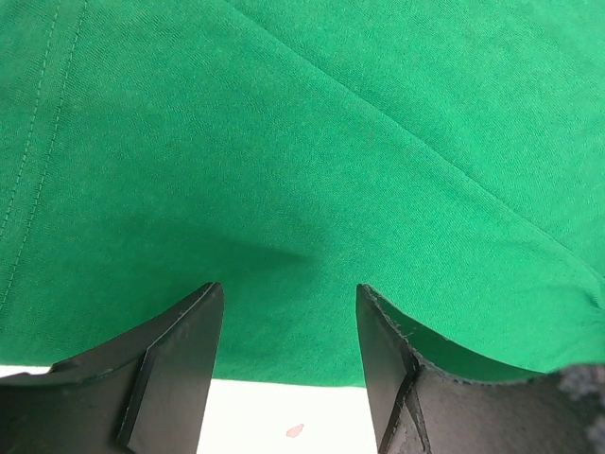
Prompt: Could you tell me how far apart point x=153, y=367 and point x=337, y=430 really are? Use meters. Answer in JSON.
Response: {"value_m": 0.170}

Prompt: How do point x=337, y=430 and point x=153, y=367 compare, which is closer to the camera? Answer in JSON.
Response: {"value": "point x=153, y=367"}

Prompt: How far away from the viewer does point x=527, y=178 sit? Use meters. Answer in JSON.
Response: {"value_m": 0.213}

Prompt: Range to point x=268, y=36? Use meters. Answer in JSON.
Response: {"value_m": 0.133}

